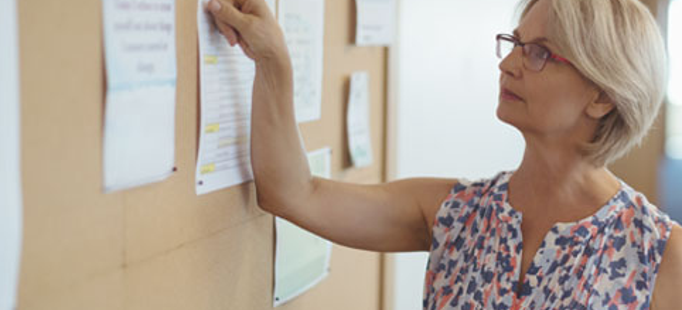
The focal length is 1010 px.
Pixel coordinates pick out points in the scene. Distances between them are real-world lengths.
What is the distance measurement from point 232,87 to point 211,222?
8.1 inches

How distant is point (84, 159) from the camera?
3.74 feet

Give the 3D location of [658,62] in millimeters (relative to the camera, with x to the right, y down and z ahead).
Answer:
(542, -157, 1716)

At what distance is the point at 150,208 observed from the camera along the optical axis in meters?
1.30

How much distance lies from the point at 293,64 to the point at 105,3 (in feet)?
1.99

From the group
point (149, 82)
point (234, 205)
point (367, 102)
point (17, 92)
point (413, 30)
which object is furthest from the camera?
point (413, 30)

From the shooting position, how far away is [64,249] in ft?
3.65

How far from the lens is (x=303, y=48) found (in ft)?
5.85

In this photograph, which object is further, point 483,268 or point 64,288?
point 483,268

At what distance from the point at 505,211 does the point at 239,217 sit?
0.48m

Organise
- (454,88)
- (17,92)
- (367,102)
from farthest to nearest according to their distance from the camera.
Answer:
(454,88), (367,102), (17,92)

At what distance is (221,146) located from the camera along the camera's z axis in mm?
1506

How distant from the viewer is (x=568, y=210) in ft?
5.71

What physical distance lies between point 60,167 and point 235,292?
553mm

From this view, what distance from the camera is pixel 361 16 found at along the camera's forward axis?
80.5 inches

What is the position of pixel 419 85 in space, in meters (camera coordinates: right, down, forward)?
(0.21, -0.18, 2.64)

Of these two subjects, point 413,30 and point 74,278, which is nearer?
point 74,278

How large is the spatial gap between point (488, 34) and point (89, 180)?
277cm

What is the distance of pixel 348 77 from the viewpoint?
6.65 feet

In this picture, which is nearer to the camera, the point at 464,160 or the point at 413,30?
the point at 413,30

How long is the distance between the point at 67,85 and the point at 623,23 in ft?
3.14

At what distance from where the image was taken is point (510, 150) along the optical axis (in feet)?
14.5

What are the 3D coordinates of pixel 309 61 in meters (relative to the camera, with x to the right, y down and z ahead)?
(-0.06, -0.17, 1.80)
